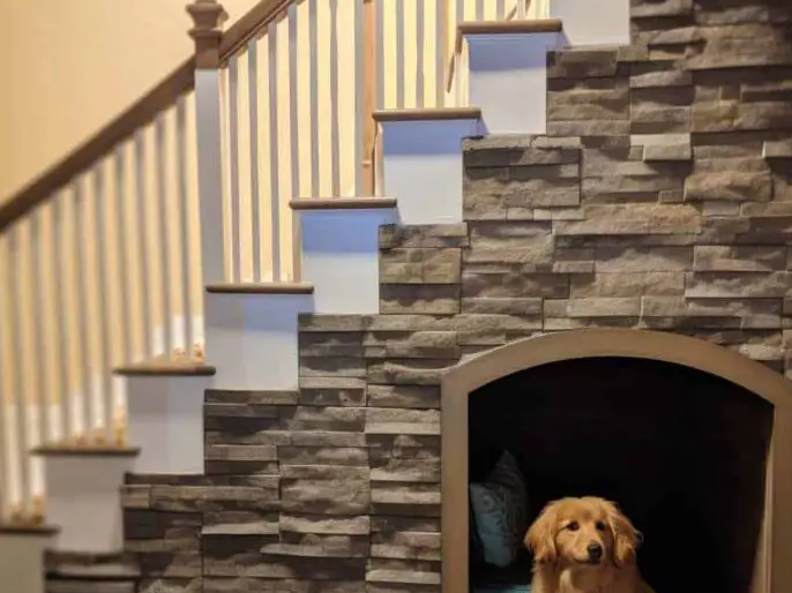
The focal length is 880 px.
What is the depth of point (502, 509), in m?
2.189
